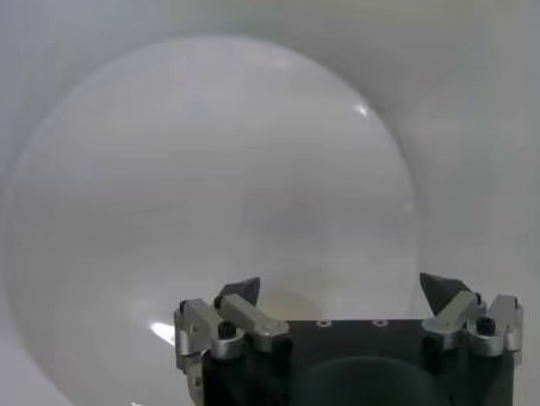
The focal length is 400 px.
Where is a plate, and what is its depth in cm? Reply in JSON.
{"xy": [180, 205], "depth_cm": 31.6}
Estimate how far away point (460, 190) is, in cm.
37.0
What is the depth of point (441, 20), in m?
0.375
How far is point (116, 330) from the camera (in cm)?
29.9
